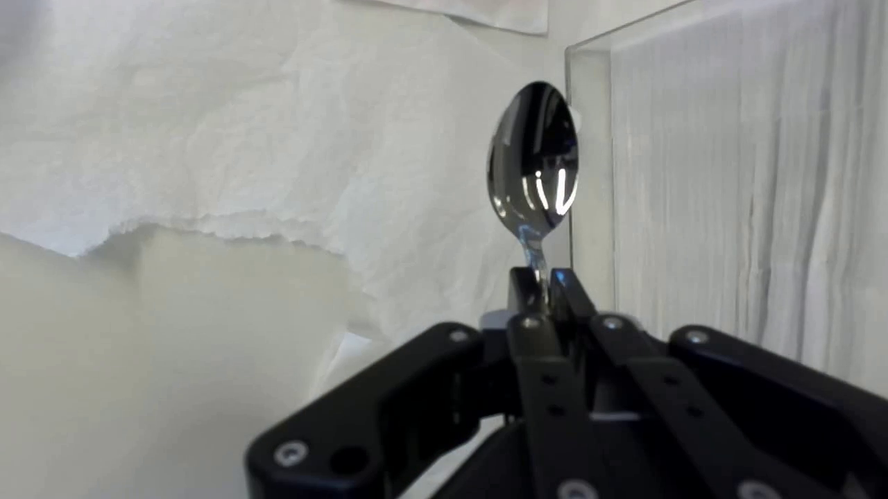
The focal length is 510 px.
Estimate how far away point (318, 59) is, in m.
0.24
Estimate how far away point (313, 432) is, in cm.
8.9
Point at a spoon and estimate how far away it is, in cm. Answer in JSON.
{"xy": [533, 159], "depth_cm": 17.9}
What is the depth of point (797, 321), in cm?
22.9
